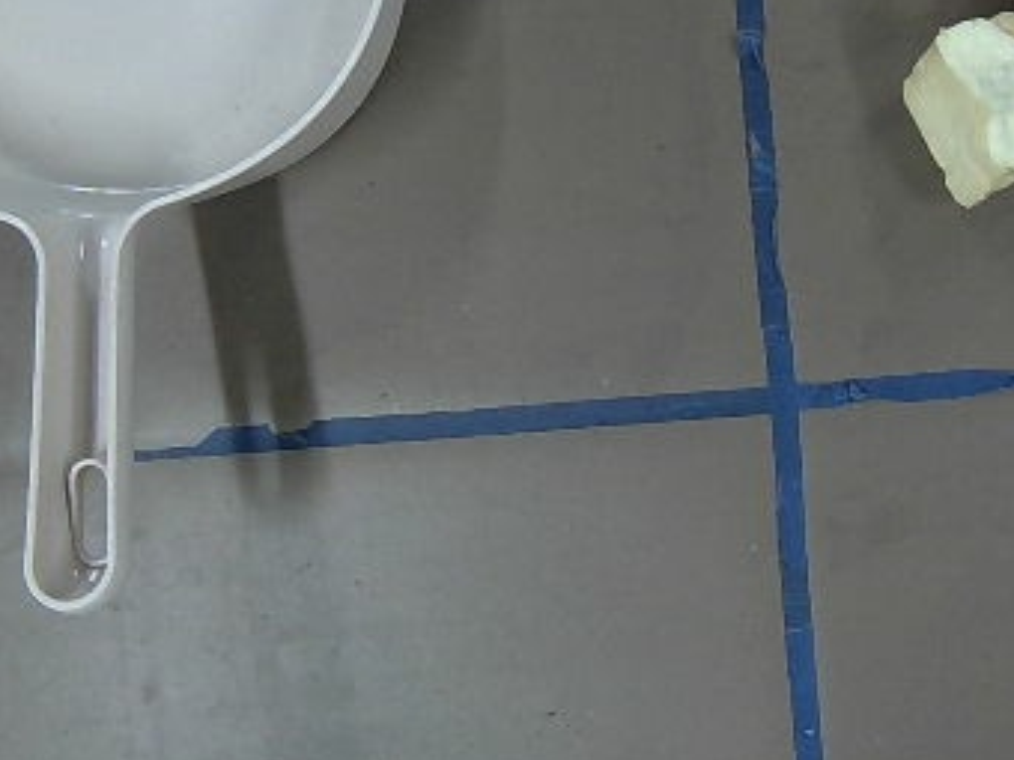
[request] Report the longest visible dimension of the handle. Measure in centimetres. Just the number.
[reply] 12.9
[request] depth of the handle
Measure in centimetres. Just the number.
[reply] 45.6
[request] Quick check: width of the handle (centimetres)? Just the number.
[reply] 3.1
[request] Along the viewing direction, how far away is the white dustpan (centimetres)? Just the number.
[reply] 51.4
